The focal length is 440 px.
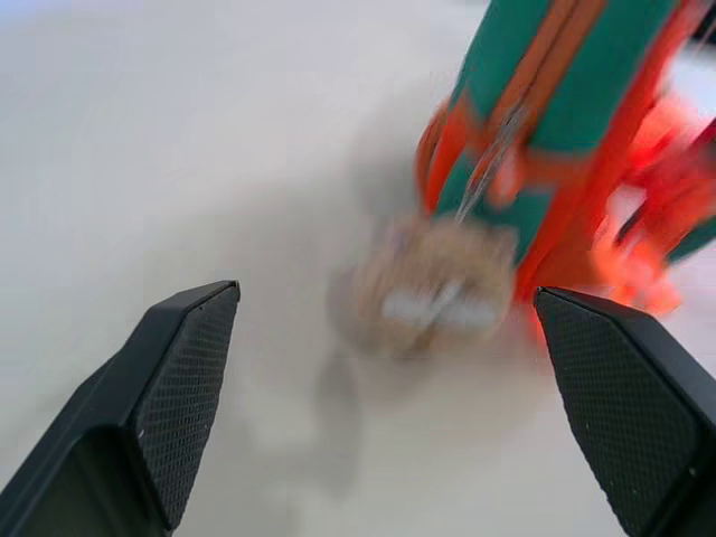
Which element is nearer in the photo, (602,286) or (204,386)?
(204,386)

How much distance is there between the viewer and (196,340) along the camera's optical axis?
77 mm

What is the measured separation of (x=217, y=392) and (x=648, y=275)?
228mm

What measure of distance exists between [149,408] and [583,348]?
0.076 metres

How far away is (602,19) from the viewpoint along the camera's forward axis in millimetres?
140

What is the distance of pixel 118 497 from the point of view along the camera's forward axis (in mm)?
60

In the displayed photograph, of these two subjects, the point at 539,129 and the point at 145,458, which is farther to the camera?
the point at 539,129

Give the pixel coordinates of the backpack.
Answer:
(559,123)

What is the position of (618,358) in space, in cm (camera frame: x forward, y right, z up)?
(7.3, 4.4, -1.5)

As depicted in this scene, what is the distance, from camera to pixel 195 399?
3.00 inches

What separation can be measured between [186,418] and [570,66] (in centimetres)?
16.2

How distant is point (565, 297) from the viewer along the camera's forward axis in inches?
3.71

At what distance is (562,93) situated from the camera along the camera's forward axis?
15.8 centimetres

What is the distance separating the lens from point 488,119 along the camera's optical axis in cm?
17.6

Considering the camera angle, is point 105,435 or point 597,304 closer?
point 105,435

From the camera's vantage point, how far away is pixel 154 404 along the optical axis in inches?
2.47

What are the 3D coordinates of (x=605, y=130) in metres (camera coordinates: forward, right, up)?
(0.161, 0.093, 0.052)

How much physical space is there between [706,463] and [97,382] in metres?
0.084
